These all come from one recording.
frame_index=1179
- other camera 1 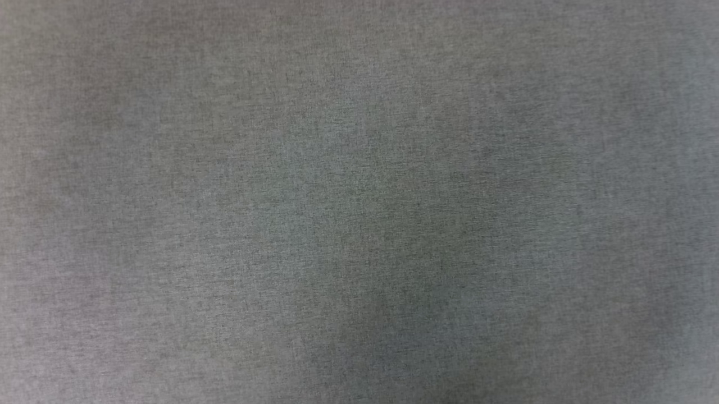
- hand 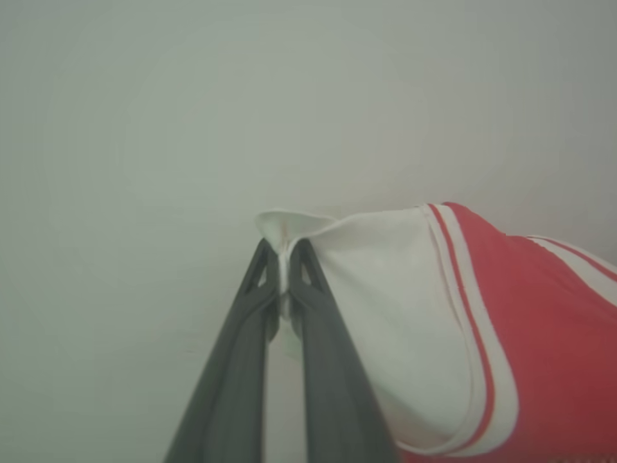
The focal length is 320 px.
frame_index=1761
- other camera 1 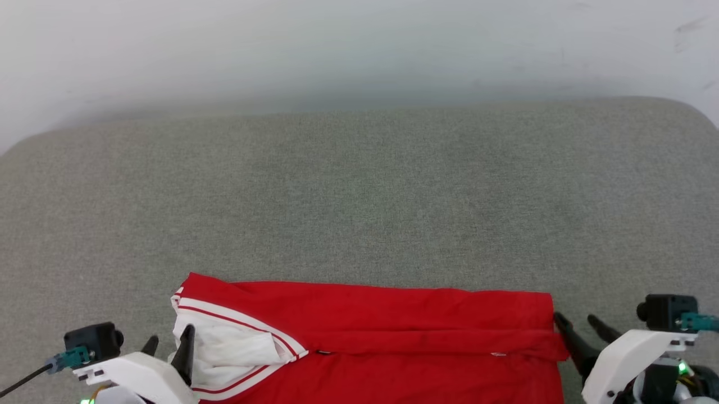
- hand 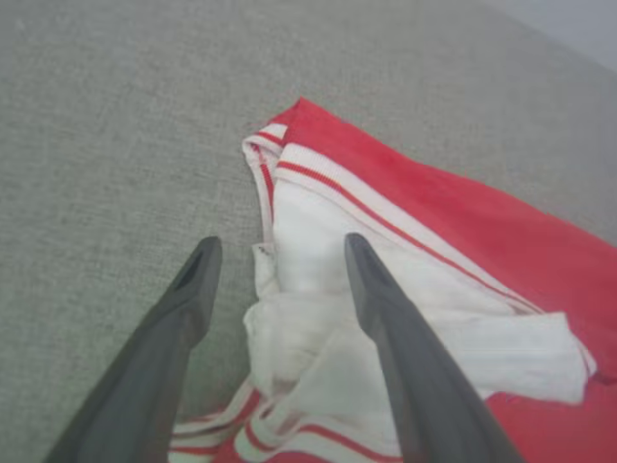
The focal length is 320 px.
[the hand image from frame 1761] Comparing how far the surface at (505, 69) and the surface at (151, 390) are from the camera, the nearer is the surface at (151, 390).
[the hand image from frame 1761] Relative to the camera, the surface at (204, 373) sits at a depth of 12.0 cm.
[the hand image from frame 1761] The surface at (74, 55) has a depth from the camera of 14.5 cm.
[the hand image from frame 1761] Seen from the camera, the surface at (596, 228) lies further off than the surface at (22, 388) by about 10.7 cm.
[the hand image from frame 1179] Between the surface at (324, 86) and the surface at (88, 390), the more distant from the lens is the surface at (88, 390).
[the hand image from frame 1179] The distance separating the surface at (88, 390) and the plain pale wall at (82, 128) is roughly 27.4 cm.
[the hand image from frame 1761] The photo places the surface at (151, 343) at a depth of 6.5 cm.
